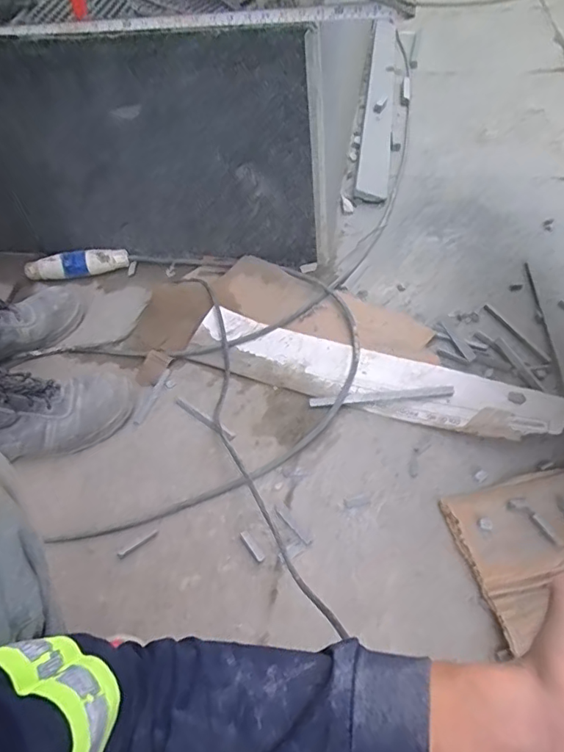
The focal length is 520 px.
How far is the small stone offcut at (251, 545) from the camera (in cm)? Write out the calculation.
Endpoints: (240, 532), (263, 561)
True span ≈ 4.6 cm
Span in pixels = √((263 − 240)² + (561 − 532)²) = 37 px
Distance = focal length × true span / span in pixels = 520 × 4.6 / 37 = 64.6 cm
